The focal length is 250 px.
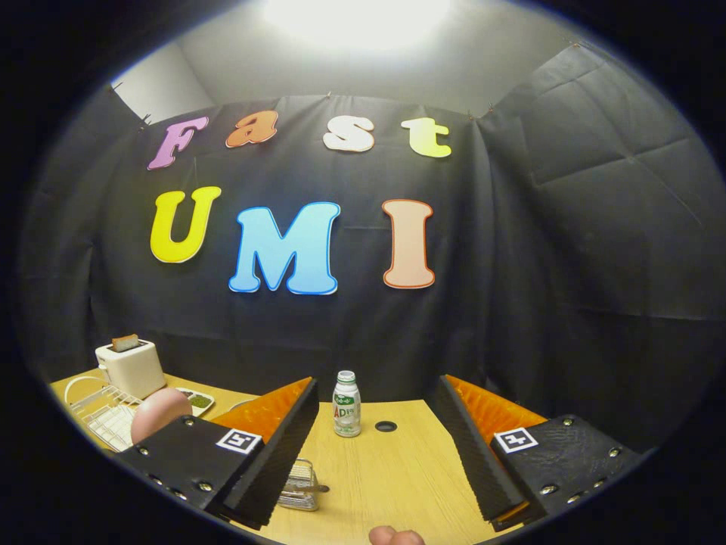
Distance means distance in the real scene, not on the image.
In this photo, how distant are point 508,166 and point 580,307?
1.912 ft

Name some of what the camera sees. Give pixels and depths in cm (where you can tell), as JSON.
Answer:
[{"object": "pink plate", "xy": [159, 412]}, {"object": "wooden table", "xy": [389, 473]}, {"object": "white wire dish rack", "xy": [101, 417]}, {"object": "small wire basket", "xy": [299, 484]}, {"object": "little bottle", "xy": [347, 404], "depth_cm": 42.4}, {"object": "white toaster", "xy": [131, 368]}]

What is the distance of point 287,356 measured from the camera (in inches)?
25.33

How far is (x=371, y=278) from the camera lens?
2.230 ft

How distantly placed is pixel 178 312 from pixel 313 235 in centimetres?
53.8

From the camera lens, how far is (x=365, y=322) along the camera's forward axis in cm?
66.7

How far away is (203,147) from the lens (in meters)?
0.708

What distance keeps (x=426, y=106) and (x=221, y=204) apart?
0.935 meters

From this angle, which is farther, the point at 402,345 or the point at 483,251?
the point at 483,251

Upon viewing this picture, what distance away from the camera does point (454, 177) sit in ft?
2.498

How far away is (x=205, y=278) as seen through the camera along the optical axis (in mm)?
660

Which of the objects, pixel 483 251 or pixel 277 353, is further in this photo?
pixel 483 251

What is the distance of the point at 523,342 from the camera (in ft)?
1.906

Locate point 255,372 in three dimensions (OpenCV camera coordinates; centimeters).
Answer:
(-32.8, 33.6, 63.4)

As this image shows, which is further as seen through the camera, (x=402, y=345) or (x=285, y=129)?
(x=285, y=129)

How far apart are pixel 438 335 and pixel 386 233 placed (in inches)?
14.85

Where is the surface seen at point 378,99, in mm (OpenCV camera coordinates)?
(45, -844, 801)

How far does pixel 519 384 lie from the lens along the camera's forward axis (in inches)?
21.67
